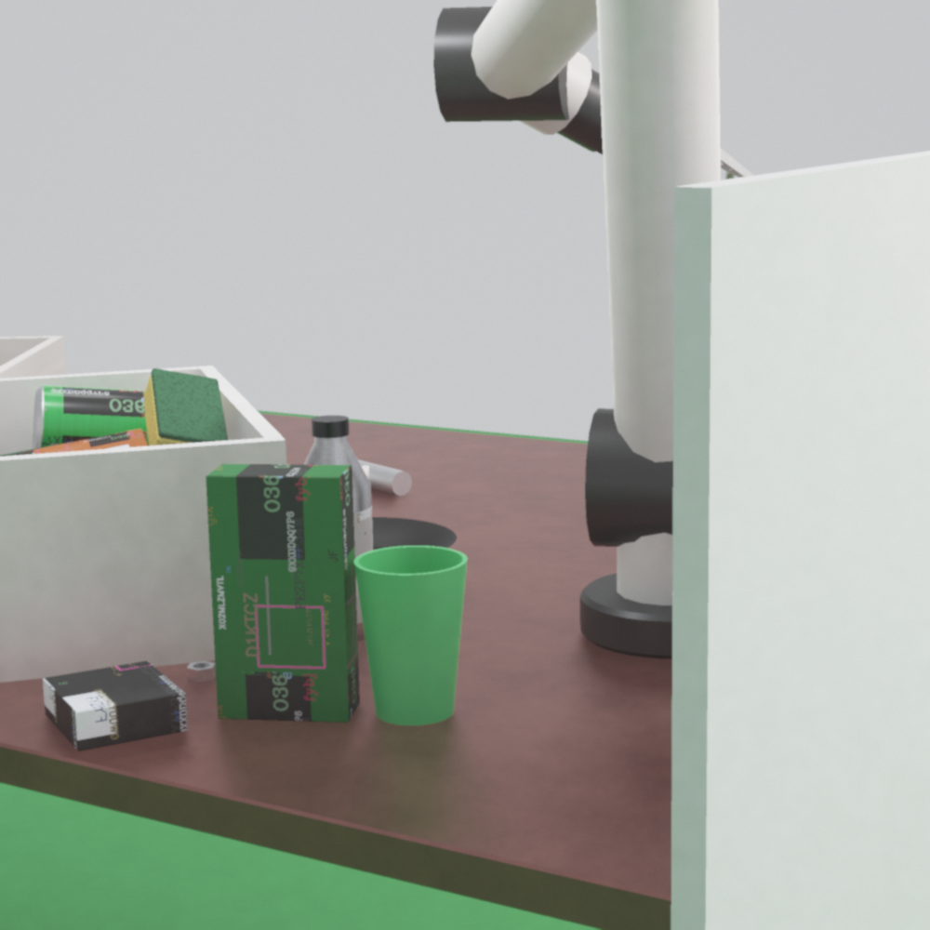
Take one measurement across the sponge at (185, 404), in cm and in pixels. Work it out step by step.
Actual size ≈ 6.4 cm
Edges: (145, 407), (221, 402)
Apparent size = √((221 − 145)² + (407 − 402)²) = 76 px
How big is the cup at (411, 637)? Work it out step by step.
Actual size ≈ 12.9 cm
Edges: (411, 546), (411, 724)
Apparent size = 724 − 546 = 178 px
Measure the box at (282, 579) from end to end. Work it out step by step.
Actual size ≈ 18.0 cm
Edges: (278, 464), (287, 720)
Apparent size = √((287 − 278)² + (720 − 464)²) = 256 px
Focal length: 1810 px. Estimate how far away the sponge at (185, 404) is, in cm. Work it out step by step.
Distance = focal length × actual size ÷ apparent size = 1810 × 6.4 ÷ 76 = 152.4 cm
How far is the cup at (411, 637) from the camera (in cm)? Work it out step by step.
Distance = focal length × actual size ÷ apparent size = 1810 × 12.9 ÷ 178 = 131.2 cm
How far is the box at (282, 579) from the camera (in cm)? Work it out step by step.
Distance = focal length × actual size ÷ apparent size = 1810 × 18.0 ÷ 256 = 127.3 cm
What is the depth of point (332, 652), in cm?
125.1
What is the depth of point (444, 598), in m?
1.232
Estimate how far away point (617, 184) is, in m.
1.298
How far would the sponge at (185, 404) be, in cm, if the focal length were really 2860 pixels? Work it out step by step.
Distance = focal length × actual size ÷ apparent size = 2860 × 6.4 ÷ 76 = 240.8 cm
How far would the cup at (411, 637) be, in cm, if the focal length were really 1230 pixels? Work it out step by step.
Distance = focal length × actual size ÷ apparent size = 1230 × 12.9 ÷ 178 = 89.1 cm
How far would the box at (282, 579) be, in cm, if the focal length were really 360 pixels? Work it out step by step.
Distance = focal length × actual size ÷ apparent size = 360 × 18.0 ÷ 256 = 25.3 cm
